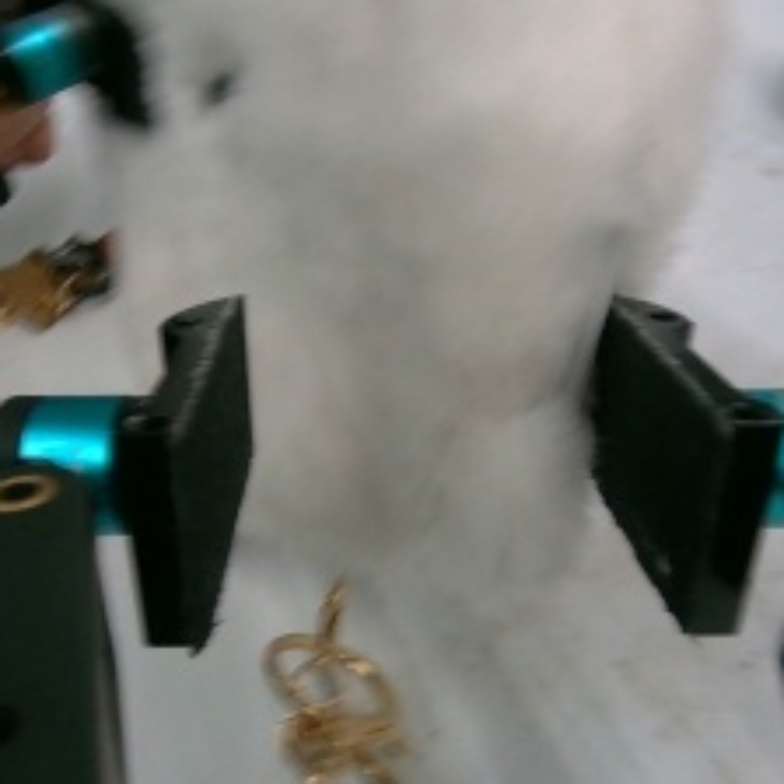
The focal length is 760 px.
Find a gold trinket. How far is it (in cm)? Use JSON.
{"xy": [327, 715], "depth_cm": 15.0}
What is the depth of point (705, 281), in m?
0.20
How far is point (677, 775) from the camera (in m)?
0.13
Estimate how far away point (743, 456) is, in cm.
7.6
